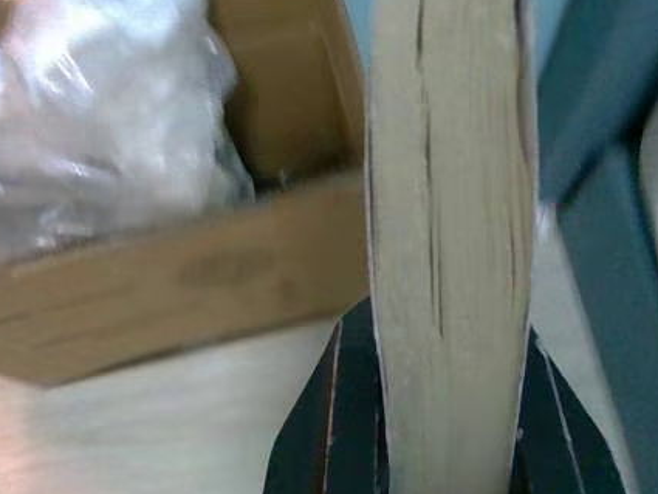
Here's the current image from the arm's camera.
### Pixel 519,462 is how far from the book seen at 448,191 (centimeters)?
3.1

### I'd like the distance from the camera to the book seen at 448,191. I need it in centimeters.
6.7

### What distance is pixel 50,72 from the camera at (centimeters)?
45.4

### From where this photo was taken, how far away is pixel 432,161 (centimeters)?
6.8

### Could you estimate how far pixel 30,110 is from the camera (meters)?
0.470

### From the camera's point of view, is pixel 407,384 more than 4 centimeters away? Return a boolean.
true

